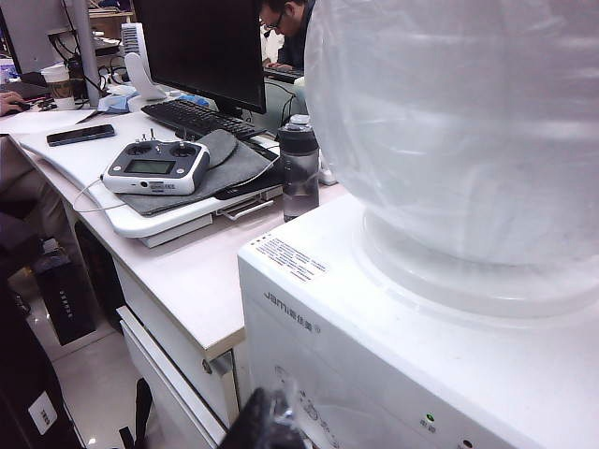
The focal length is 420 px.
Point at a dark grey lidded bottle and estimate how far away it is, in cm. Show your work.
Location: (300, 166)
Edge pixels: (284, 168), (319, 166)
Apparent span = √((319 - 284)² + (168 - 166)²) = 35 px
Physical span ≈ 6.3 cm
Depth = focal length · physical span / apparent span = 420 · 6.3 / 35 = 75.6 cm
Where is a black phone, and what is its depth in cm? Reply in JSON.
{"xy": [82, 135], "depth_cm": 114.3}
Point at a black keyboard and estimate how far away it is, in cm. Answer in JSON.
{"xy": [195, 115], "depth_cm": 120.1}
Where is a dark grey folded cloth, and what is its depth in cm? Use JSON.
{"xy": [216, 164], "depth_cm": 88.9}
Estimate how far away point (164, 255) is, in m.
0.740
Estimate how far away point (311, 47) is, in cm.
27.7
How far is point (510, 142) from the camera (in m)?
0.206
